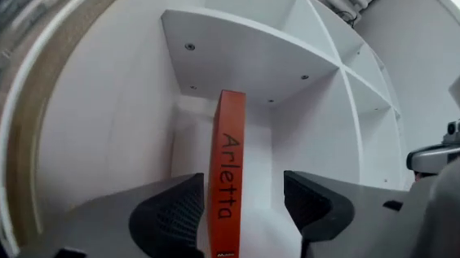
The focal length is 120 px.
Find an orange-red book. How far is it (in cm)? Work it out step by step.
Pixel: (227, 177)
Opposite edges: (208, 178), (243, 179)
Apparent size = √((243 - 208)² + (179 - 178)²) = 35 px
Physical size ≈ 3.9 cm
Distance = focal length × physical size / apparent size = 120 × 3.9 / 35 = 13.4 cm
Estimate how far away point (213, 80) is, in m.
0.228
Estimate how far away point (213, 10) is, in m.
0.105
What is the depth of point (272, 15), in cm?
33.8
